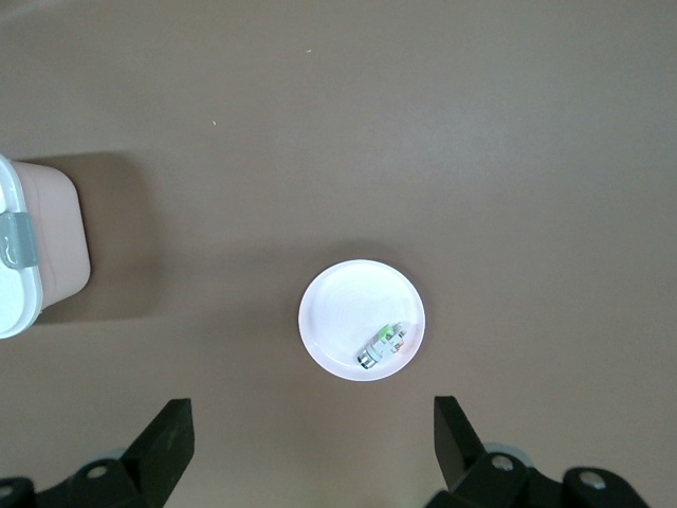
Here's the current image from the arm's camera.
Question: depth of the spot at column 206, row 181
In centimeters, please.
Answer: 60.1 centimeters

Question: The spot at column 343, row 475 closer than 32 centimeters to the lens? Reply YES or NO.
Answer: NO

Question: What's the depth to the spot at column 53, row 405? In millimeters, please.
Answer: 681 millimeters

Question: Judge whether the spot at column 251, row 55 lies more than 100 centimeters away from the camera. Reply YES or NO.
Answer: NO

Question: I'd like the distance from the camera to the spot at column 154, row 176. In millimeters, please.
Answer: 606 millimeters

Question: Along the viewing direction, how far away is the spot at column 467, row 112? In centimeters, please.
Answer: 55.8 centimeters

